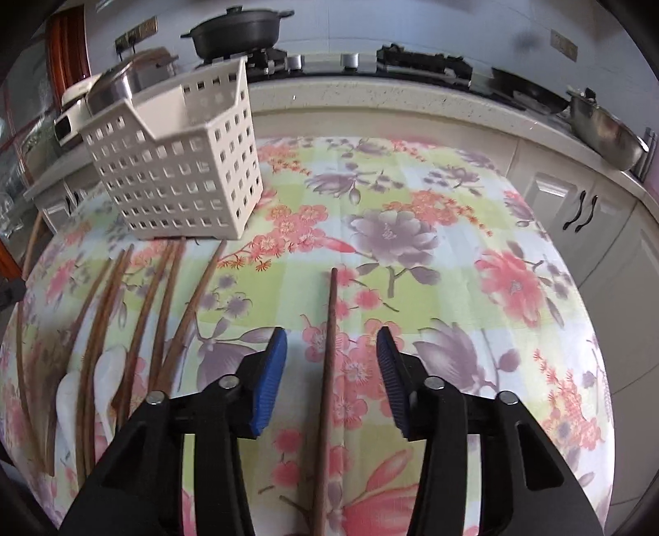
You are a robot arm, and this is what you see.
<question>what is distance of the surface at [421, 419] to the camera
Tell me briefly.</question>
<answer>About 0.066 meters.</answer>
<question>Give me the depth of the single chopstick seen at [329, 351]. Tell me briefly.</question>
<answer>I'd estimate 0.149 meters.</answer>
<question>What is the direct line distance between the surface at [331, 287] and the single chopstick seen at [329, 351]? Tell me briefly.</question>
<answer>~0.048 meters</answer>
<question>What's the distance to the surface at [465, 264] from the camera position? Tell me briefly.</question>
<answer>0.191 meters.</answer>
<question>How far away from the viewer does the surface at [224, 325] sit? Tell me briefly.</question>
<answer>Approximately 0.160 meters.</answer>
